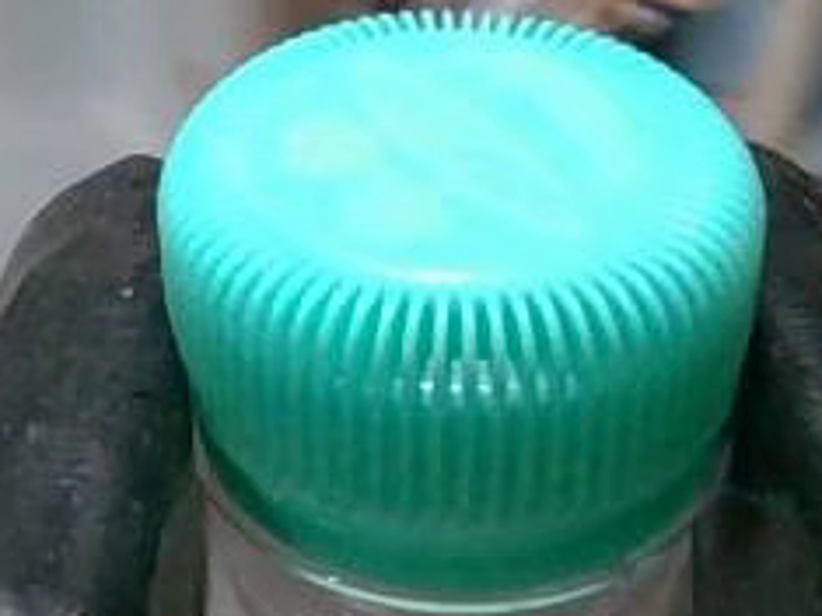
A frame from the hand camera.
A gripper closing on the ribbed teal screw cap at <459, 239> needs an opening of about 2.9 cm.
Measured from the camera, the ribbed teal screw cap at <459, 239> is 6.6 cm away.
